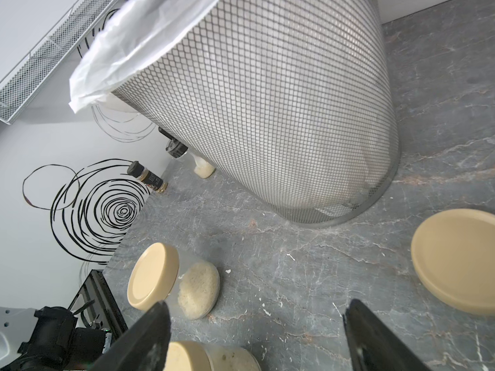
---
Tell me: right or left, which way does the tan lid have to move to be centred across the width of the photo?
left
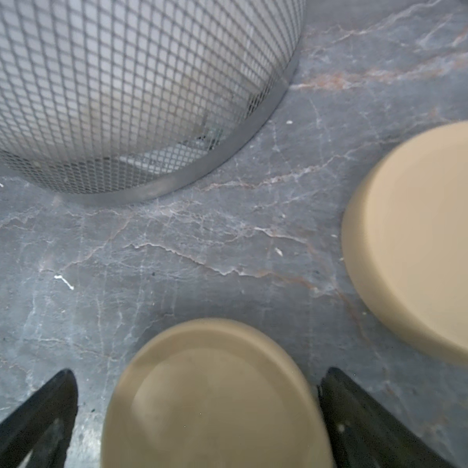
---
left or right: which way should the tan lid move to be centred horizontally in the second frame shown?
left
